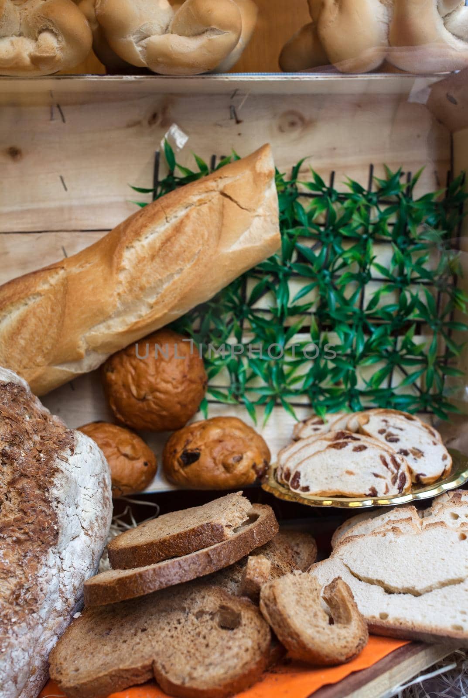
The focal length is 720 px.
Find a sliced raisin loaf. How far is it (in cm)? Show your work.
Pixel: (408, 443)
Opposite edges: (367, 411), (449, 472)
Size in the image = √((449 − 367)² + (472 − 411)²) = 102 px
Physical size ≈ 8.4 cm
Distance from the camera = focal length × physical size ÷ size in the image = 720 × 8.4 ÷ 102 = 59.3 cm
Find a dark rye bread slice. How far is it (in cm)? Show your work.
Pixel: (183, 564)
Opposite edges: (84, 602), (277, 526)
Size in the image = √((277 − 84)² + (602 − 526)²) = 207 px
Physical size ≈ 13.3 cm
Distance from the camera = focal length × physical size ÷ size in the image = 720 × 13.3 ÷ 207 = 46.3 cm
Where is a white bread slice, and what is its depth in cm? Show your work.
Pixel: (349, 467)
Opposite edges: (287, 465), (408, 470)
Size in the image = √((408 − 287)² + (470 − 465)²) = 121 px
Physical size ≈ 9.5 cm
Distance from the camera = focal length × physical size ÷ size in the image = 720 × 9.5 ÷ 121 = 56.5 cm
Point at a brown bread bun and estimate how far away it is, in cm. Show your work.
Pixel: (215, 454)
Opposite edges: (162, 457), (268, 452)
Size in the image = √((268 − 162)² + (457 − 452)²) = 106 px
Physical size ≈ 8.7 cm
Distance from the camera = focal length × physical size ÷ size in the image = 720 × 8.7 ÷ 106 = 59.1 cm
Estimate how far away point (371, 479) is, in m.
0.552
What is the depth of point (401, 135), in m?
0.636
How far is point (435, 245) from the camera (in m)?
0.642
